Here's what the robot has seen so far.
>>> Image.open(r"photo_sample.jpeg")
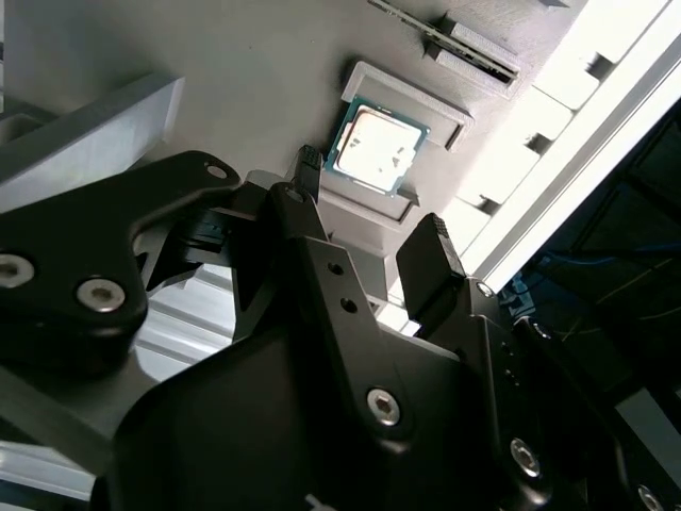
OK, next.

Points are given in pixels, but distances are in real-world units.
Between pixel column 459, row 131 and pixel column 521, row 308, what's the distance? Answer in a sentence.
The Euclidean distance from pixel column 459, row 131 to pixel column 521, row 308 measures 49 inches.
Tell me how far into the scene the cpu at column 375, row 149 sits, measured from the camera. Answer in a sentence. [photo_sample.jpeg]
The camera sees the cpu at column 375, row 149 at a depth of 8 inches.
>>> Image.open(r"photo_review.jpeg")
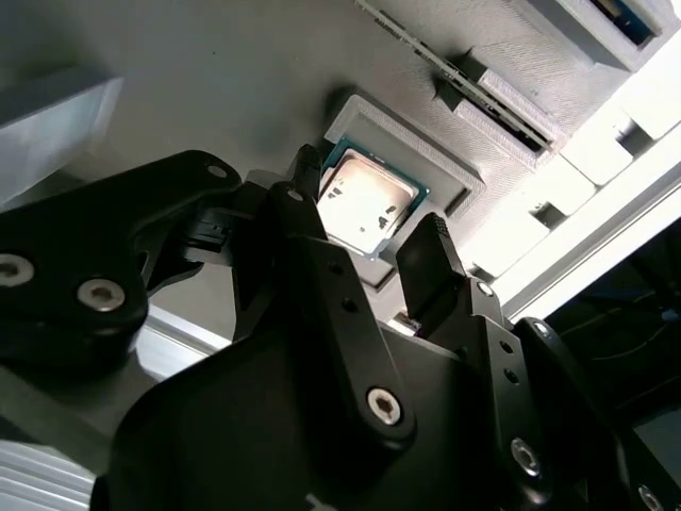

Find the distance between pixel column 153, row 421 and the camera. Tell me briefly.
Pixel column 153, row 421 sits 2 inches from the camera.
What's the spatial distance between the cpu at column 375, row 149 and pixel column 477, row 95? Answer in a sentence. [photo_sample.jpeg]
The actual distance between the cpu at column 375, row 149 and pixel column 477, row 95 is close to 2 inches.
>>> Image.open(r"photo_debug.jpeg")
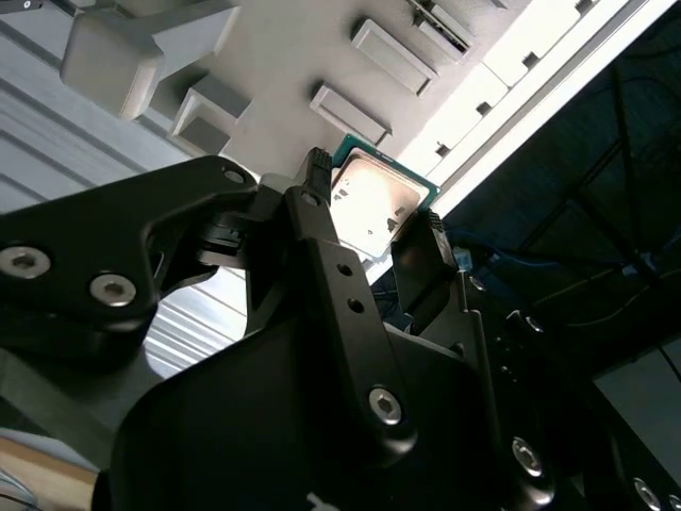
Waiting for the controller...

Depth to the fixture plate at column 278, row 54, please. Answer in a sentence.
The fixture plate at column 278, row 54 is at a depth of 11 inches.
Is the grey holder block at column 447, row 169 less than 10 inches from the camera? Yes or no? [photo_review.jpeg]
yes
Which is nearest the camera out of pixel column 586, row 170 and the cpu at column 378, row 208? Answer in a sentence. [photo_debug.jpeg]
Out of pixel column 586, row 170 and the cpu at column 378, row 208, closest to the camera is the cpu at column 378, row 208.
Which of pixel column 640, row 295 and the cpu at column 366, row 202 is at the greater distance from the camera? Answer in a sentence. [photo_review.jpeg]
When pixel column 640, row 295 and the cpu at column 366, row 202 are compared by camera distance, the farther is pixel column 640, row 295.
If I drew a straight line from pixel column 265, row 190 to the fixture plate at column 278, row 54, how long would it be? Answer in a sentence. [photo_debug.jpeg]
Measured in 3D, the distance from pixel column 265, row 190 to the fixture plate at column 278, row 54 is 7 inches.
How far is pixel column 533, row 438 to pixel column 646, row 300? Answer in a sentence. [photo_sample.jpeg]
Taking depth into account, pixel column 533, row 438 and pixel column 646, row 300 are 60 inches apart.
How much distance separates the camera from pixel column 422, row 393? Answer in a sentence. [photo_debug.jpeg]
The camera is separated from pixel column 422, row 393 by 3 inches.
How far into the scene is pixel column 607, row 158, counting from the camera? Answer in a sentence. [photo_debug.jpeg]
Seen from the camera, pixel column 607, row 158 lies at a depth of 44 inches.
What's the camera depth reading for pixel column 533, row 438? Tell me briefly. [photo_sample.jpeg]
Pixel column 533, row 438 is at a depth of 3 inches.
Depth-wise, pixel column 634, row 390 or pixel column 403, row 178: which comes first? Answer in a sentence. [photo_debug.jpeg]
Of pixel column 634, row 390 and pixel column 403, row 178, the one in front from the camera's view is pixel column 403, row 178.
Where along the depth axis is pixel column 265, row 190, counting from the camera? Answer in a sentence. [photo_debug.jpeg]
The camera's distance to pixel column 265, row 190 comes out to 5 inches.
